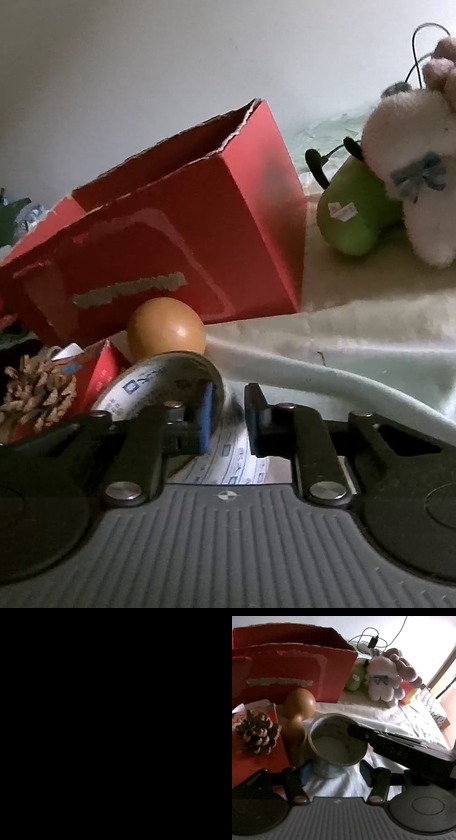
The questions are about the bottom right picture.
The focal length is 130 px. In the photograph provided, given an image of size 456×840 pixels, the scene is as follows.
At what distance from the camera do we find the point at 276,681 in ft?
0.521

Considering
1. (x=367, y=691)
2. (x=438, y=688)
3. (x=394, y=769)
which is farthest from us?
(x=438, y=688)

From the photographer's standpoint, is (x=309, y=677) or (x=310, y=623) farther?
(x=310, y=623)

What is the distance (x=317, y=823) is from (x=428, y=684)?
1.583m

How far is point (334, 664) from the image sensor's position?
0.559 feet

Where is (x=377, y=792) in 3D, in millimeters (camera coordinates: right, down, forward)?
(20, 38, 67)

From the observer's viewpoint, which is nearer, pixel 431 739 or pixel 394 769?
pixel 394 769

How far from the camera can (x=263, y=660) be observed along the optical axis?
12.2 centimetres

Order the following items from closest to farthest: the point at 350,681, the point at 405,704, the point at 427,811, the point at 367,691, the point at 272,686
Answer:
the point at 427,811 < the point at 272,686 < the point at 350,681 < the point at 367,691 < the point at 405,704

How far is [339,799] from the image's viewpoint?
0.195 ft

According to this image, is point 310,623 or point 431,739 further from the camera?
point 310,623

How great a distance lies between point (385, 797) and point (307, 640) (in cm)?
35.7

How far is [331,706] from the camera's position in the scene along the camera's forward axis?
0.238 meters

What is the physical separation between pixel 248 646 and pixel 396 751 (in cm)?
38.4

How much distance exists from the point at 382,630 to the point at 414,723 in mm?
650

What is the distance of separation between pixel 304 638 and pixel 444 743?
0.537 metres

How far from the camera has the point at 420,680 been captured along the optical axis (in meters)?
0.246

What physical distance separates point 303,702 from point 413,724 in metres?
0.289

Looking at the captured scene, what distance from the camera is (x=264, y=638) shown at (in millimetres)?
212

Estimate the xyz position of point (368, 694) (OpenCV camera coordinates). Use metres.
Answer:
(0.060, -0.083, 0.305)

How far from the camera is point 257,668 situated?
0.421 ft

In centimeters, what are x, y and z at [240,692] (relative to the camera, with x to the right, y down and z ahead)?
(-15.7, -5.6, 14.4)

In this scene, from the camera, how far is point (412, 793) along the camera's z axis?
0.192 ft
